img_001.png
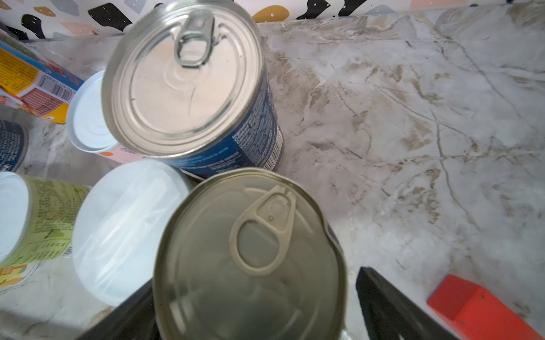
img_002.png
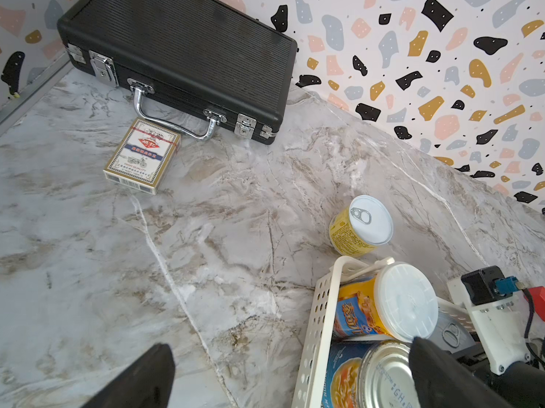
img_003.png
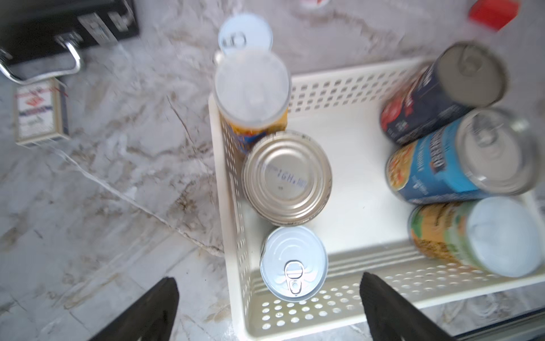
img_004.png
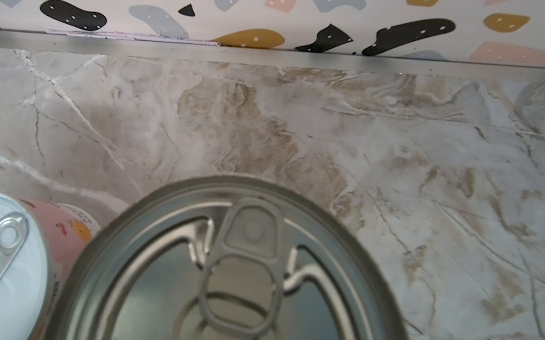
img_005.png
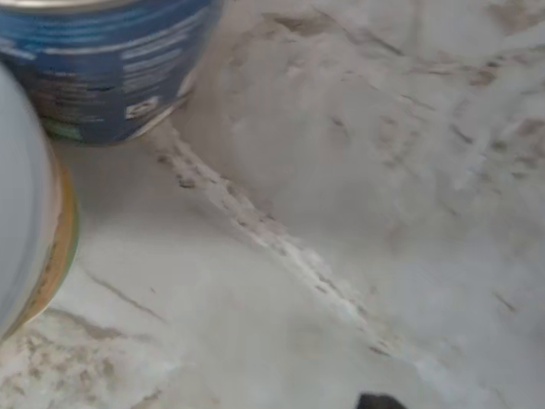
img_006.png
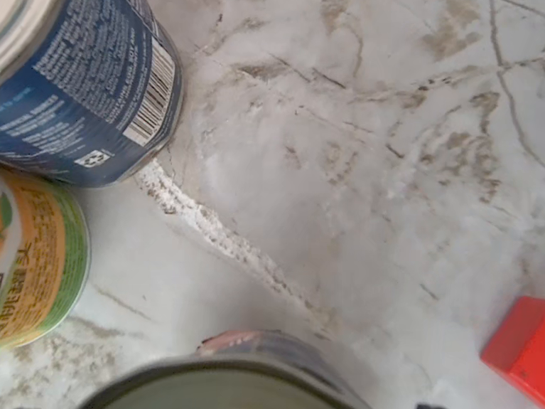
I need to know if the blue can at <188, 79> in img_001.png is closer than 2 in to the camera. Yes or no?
no
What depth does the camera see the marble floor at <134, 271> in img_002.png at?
11.5 in from the camera.
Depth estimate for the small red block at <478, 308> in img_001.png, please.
4.6 in or so.
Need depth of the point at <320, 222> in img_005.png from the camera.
7.8 in.
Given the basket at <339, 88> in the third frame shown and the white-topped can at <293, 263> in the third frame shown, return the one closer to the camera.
The white-topped can sits closer.
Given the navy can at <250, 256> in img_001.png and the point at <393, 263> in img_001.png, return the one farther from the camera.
The point at <393, 263> in img_001.png is the farther one.
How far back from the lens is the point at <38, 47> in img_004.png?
About 7.5 in.
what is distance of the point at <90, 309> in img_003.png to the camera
Looks like 9.8 in.
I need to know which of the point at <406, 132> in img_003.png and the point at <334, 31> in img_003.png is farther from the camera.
Looks like the point at <334, 31> in img_003.png.
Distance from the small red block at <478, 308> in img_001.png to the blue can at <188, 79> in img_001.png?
Straight line: 8.3 in.
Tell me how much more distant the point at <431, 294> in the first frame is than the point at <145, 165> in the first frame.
The gap is 1.4 in.
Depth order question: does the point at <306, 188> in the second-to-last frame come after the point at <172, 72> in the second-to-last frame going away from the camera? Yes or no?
yes
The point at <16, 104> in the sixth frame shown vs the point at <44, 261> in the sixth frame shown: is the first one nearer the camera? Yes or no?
yes
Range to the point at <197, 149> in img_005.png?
The depth is 7.4 in.
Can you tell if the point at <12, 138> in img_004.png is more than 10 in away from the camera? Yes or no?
no
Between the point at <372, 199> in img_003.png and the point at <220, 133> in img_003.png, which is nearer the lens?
The point at <220, 133> in img_003.png.
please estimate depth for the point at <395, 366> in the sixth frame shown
I'd estimate 7.9 in.
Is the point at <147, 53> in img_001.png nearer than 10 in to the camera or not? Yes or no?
yes
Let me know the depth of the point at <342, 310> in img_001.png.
Somewhere near 2.6 in.
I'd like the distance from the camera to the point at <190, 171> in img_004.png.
About 7.2 in.
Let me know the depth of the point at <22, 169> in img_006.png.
6.6 in or so.
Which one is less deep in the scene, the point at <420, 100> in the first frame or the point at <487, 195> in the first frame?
the point at <487, 195> in the first frame
